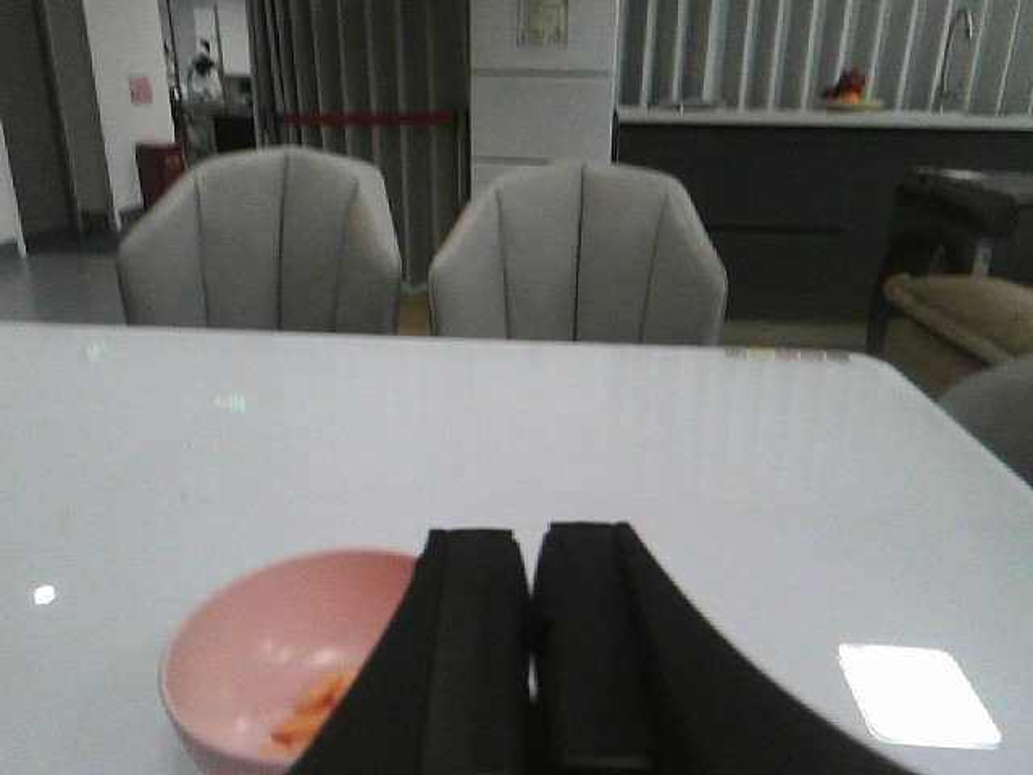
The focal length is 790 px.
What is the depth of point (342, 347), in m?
0.911
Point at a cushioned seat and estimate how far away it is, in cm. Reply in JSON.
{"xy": [275, 238], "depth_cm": 140.1}
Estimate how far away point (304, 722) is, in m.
0.358
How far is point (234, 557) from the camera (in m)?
0.502
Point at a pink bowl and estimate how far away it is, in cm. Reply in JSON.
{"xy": [310, 614], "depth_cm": 39.6}
